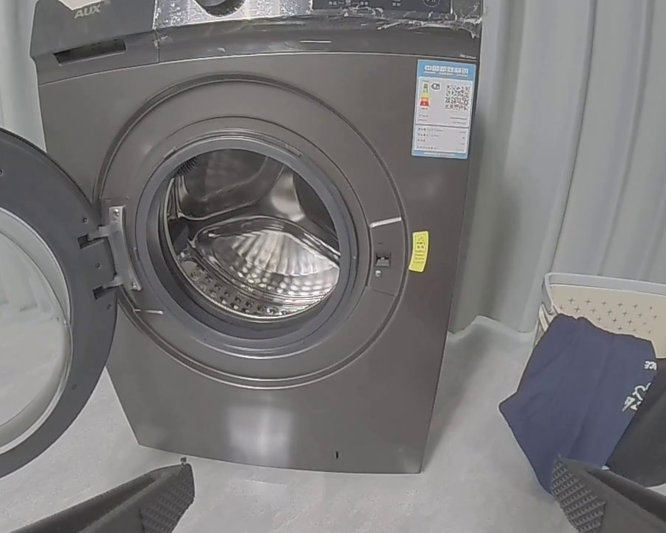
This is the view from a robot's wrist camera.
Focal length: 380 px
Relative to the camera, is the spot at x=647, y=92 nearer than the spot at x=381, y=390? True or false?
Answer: False
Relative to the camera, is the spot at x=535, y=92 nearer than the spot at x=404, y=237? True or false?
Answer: False
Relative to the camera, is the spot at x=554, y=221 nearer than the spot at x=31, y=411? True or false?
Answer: False
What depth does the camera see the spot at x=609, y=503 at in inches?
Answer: 2.5
